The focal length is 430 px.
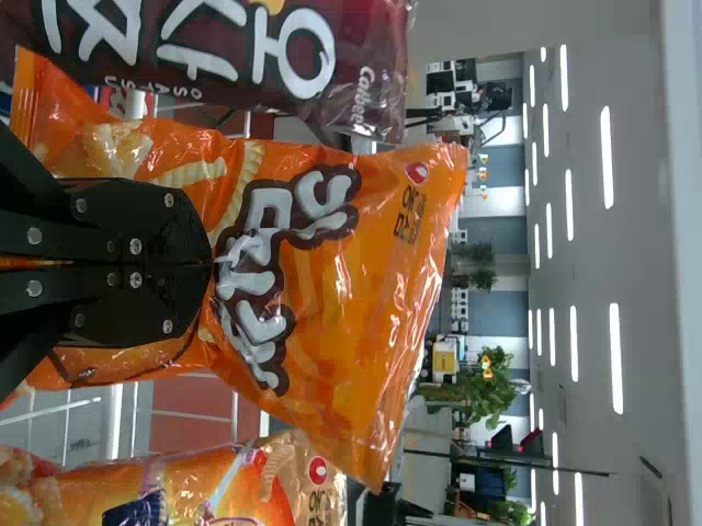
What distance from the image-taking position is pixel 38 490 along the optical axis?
194 mm

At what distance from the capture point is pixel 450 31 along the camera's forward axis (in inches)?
75.28

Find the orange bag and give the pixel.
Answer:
(330, 330)

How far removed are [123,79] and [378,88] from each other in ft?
0.481

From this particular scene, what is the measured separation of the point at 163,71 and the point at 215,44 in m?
0.032

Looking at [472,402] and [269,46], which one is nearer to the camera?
[269,46]

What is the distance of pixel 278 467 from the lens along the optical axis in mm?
243

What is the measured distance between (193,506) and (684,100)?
1.050ft

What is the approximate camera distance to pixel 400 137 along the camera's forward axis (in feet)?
0.933

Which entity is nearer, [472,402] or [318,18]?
[318,18]

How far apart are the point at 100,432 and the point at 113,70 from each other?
0.774 feet

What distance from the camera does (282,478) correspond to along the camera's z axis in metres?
0.242

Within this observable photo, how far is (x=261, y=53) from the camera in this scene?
239mm

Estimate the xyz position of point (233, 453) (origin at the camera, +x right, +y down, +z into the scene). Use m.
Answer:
(-0.068, 0.107, 0.237)

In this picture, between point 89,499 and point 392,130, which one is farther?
point 392,130

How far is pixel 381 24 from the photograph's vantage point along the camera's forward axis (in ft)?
0.874

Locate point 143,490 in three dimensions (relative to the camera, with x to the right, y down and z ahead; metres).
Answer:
(-0.103, 0.112, 0.207)

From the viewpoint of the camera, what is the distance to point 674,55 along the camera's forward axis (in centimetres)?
21.8
